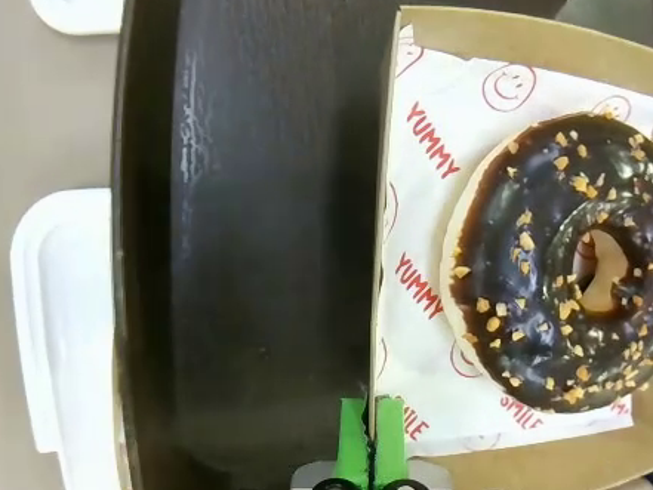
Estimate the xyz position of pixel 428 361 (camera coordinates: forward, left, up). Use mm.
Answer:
(176, -34, -39)

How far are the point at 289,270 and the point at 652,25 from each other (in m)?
0.220

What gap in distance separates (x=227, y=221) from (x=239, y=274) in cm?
1.9

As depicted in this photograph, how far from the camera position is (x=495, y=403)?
178 millimetres

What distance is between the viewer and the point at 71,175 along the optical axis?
0.343 meters

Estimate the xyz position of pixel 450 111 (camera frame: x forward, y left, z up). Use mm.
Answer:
(160, -38, 42)

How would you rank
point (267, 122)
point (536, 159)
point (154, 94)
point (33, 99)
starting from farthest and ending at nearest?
point (33, 99) → point (267, 122) → point (154, 94) → point (536, 159)

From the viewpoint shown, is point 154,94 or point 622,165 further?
point 154,94

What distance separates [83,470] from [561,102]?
0.387 meters

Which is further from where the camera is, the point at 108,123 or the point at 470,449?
the point at 108,123

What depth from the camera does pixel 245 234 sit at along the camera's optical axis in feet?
0.591

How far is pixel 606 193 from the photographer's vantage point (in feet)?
0.438

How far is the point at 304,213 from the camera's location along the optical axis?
0.613 feet

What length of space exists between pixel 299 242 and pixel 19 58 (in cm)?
28.2

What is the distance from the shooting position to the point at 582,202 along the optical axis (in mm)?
133

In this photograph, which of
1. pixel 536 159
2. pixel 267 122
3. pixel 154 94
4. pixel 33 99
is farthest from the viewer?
pixel 33 99

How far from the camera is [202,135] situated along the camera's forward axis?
0.562 ft

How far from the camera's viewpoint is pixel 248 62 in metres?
0.174

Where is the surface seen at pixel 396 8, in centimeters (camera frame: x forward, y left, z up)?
(18.9, -2.5, 9.0)

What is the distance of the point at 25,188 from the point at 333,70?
0.261 m

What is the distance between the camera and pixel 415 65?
15.6 centimetres

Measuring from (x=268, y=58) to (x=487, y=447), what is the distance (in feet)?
0.517

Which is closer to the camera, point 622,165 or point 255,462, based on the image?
point 622,165
